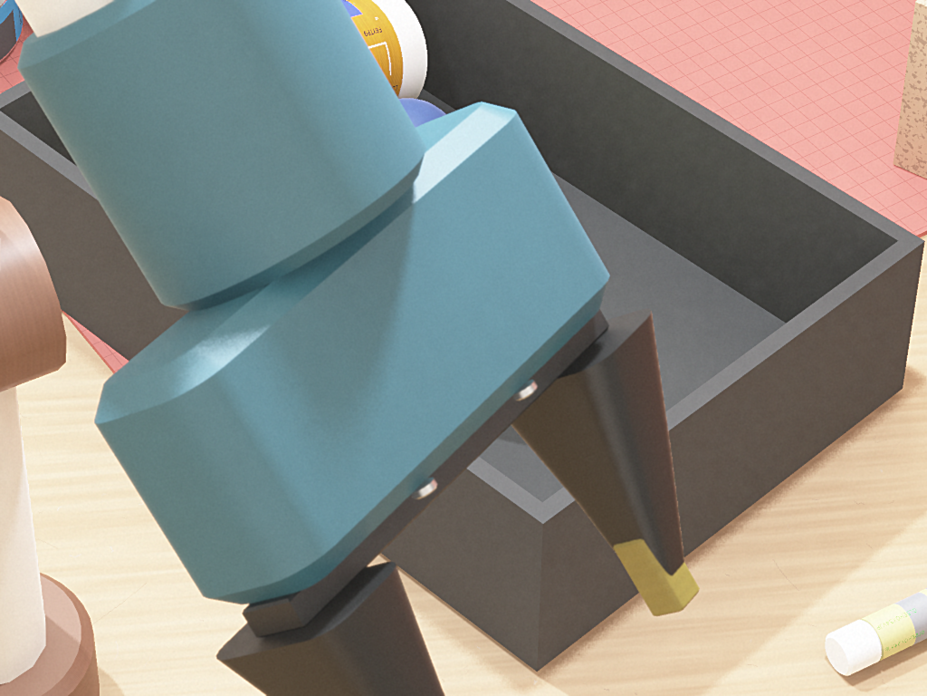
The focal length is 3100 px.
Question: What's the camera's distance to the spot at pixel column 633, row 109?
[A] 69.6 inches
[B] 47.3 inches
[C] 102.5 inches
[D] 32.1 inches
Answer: [B] 47.3 inches

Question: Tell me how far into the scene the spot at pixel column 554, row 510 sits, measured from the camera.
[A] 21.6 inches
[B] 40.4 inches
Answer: [B] 40.4 inches

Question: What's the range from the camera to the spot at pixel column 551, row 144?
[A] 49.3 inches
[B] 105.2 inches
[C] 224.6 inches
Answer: [A] 49.3 inches

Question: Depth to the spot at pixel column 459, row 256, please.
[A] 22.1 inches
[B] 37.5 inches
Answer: [A] 22.1 inches

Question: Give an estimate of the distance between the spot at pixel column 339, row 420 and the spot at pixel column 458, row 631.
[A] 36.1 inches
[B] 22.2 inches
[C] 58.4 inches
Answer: [B] 22.2 inches

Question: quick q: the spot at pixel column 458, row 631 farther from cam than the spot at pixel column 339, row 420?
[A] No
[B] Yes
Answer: [B] Yes

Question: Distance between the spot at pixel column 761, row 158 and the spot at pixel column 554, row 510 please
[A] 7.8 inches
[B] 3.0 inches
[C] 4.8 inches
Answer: [A] 7.8 inches

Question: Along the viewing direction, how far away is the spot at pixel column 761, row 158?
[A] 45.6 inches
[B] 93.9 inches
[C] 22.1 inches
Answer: [A] 45.6 inches

